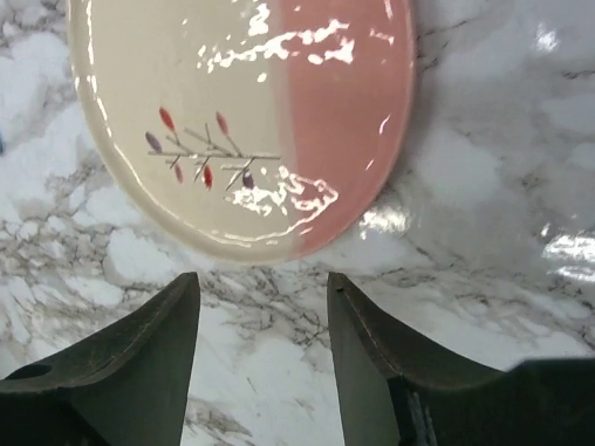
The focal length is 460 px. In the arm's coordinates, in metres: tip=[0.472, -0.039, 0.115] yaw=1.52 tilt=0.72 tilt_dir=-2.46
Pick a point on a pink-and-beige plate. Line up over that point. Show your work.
Pink-and-beige plate: at (243, 67)
Spot straight below the gripper: (357, 210)
Gap right in the picture ≈ -0.063 m
Gap up in the picture ≈ 0.063 m
Picture right, in the arm's axes = (cos(yaw), sin(yaw)) = (cos(1.52), sin(1.52)) = (0.051, 0.999)
Picture up, in the arm's axes = (-sin(yaw), cos(yaw)) = (-0.999, 0.051)
Move = gap right × picture right + gap up × picture up = -0.063 × (0.051, 0.999) + 0.063 × (-0.999, 0.051) = (-0.066, -0.060) m
New position = tip + move = (0.472, -0.039) + (-0.066, -0.060) = (0.406, -0.099) m
Distance to move = √((-0.066)² + (-0.060)²) = 0.089 m
Lined up already (within 0.02 m)? 0.089 ≥ 0.02, so no
